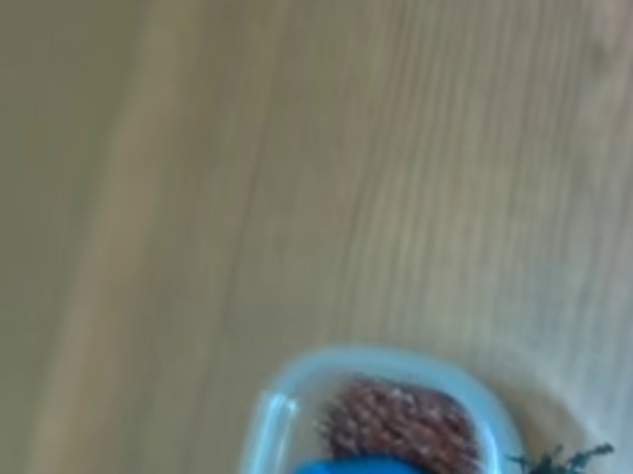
1. Tell me if the spot at pixel (345, 191) is farther away than the spot at pixel (132, 64). Answer yes or no.
No
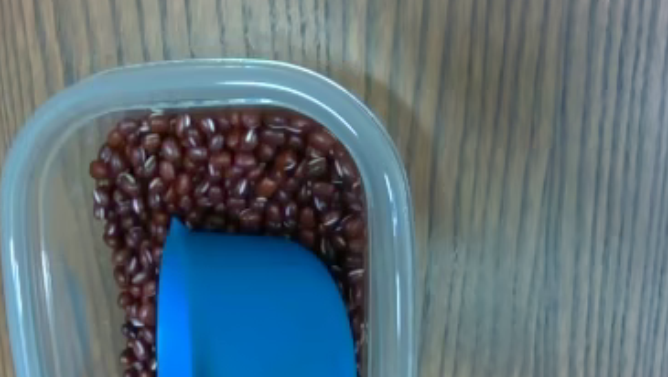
2. Tell me if the spot at pixel (55, 354) is farther away than the spot at pixel (650, 149). Answer yes or no.
No
